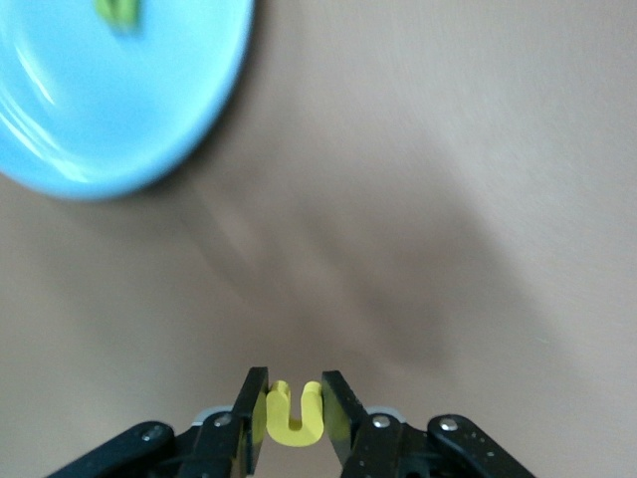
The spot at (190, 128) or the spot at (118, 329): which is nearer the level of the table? spot at (118, 329)
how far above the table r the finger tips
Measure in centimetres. 4.2
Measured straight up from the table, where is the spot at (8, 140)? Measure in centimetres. 1.8
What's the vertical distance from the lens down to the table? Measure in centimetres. 18.6
